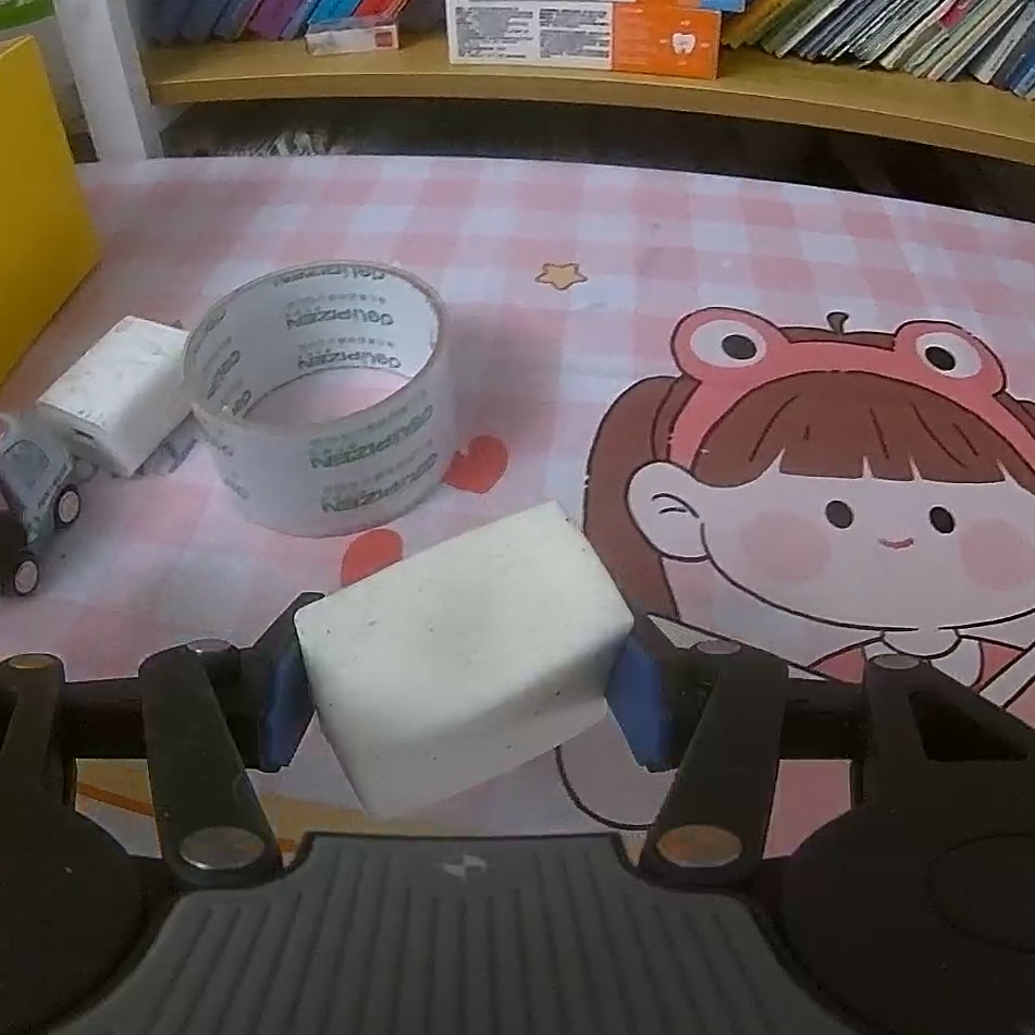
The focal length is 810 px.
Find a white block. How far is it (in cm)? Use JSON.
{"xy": [460, 680], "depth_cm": 10.6}
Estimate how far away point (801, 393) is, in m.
0.273
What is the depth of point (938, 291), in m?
0.314
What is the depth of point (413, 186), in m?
0.394
